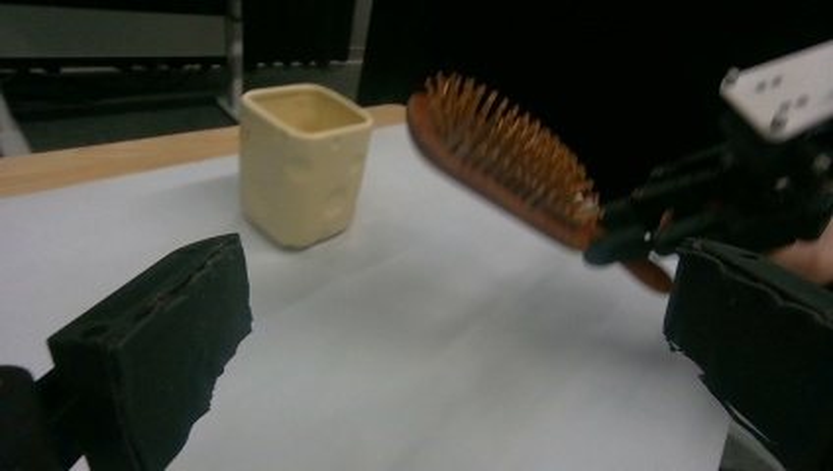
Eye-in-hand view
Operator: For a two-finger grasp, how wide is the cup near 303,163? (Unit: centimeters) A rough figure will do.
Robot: Looks like 10 cm.
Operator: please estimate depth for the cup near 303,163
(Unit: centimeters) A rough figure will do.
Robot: It's about 31 cm away.
